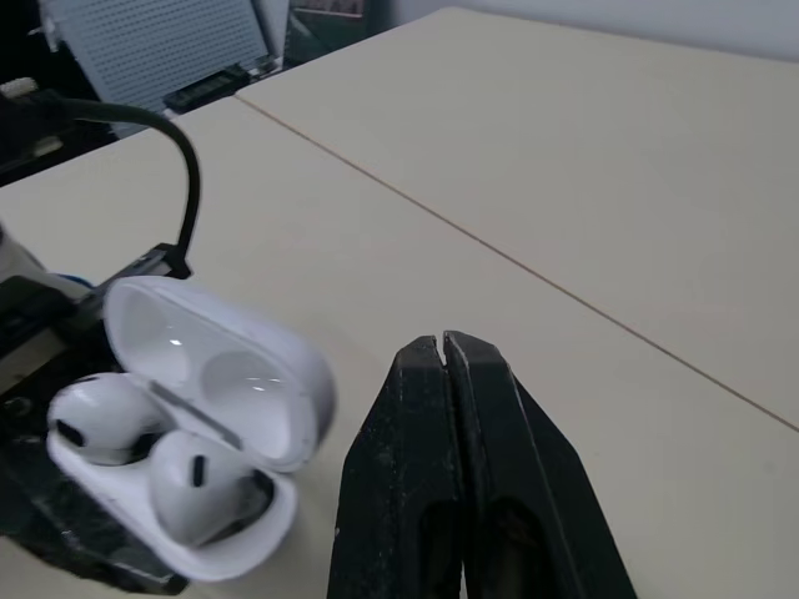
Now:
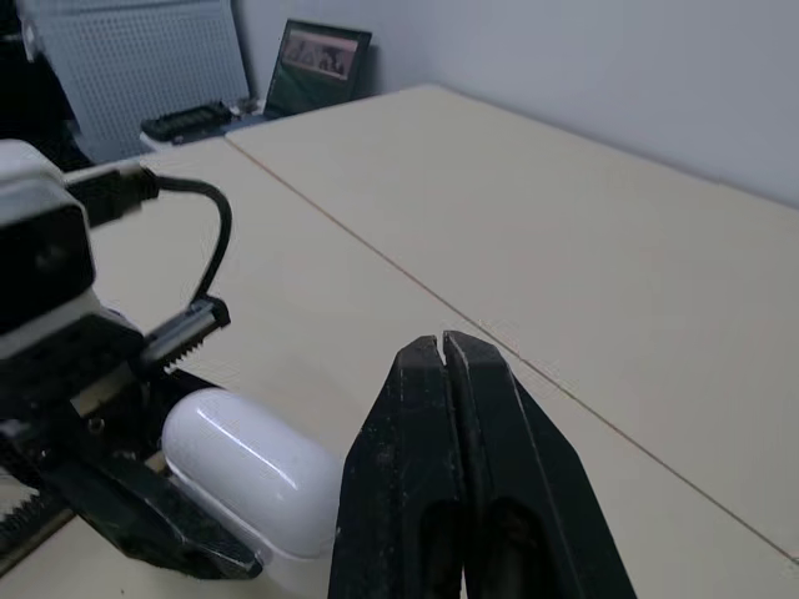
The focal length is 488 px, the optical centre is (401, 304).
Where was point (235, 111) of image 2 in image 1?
[253, 72]
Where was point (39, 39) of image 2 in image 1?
[57, 27]
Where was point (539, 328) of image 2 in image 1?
[586, 256]
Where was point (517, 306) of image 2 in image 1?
[558, 233]
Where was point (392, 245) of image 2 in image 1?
[414, 182]
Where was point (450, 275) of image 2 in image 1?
[479, 207]
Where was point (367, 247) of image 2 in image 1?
[386, 188]
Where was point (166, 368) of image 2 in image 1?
moved
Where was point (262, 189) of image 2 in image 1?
[274, 141]
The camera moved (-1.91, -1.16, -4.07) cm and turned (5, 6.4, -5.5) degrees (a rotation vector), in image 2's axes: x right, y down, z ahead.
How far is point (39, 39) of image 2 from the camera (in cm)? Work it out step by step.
Same point in image 1: (57, 27)
Lens distortion: small
With the camera's turn undone = (57, 27) rotated by (-5, -6.4, 5.5) degrees = (17, 25)
Parallax in x = 17 - 39 = -22 px
Pixels from centre = 17 - 401 = -384 px
Depth = (focal length · move right - pixels from centre · move ahead) / parallax = (488 · (-1.91) - (-384) · (-4.07)) / (-22) = (-932.08 - 1562.88) / (-22) = -2494.96 / (-22) = 113.4 cm
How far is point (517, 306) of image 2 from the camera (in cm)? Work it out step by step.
Same point in image 1: (558, 233)
Lens distortion: small
With the camera's turn undone = (558, 233) rotated by (-5, -6.4, 5.5) degrees = (503, 290)
Parallax in y = 290 - 306 = -16 px
Pixels from centre = 290 - 304 = -14 px
Depth = (focal length · move down - pixels from centre · move ahead) / parallax = (488 · (-1.16) - (-14) · (-4.07)) / (-16) = (-566.08 - 56.98) / (-16) = -623.06 / (-16) = 38.9 cm
